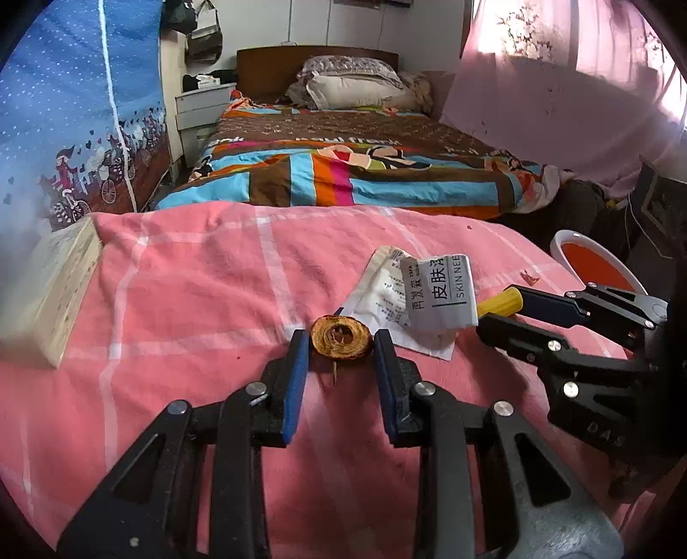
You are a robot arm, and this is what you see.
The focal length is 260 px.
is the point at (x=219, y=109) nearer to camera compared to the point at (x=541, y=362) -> No.
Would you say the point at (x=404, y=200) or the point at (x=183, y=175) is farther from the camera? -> The point at (x=183, y=175).
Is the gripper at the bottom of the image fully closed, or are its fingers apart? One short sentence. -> Its fingers are apart, with a small object between them.
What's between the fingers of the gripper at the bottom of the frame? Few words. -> a round brown slice
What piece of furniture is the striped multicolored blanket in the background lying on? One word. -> Bed
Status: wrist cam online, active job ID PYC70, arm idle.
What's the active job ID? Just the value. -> PYC70
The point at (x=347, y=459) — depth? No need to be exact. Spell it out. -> Eight centimetres.
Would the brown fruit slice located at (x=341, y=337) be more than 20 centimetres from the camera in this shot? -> No.
